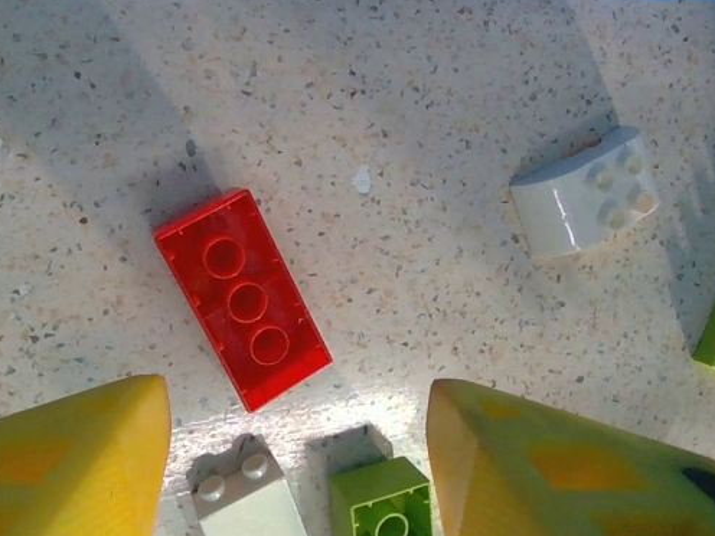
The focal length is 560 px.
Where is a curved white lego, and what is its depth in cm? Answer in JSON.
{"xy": [587, 198], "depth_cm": 21.2}
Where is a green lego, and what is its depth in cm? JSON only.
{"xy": [385, 507], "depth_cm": 19.6}
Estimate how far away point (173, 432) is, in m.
0.191
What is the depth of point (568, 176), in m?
0.211
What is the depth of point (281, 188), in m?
0.197
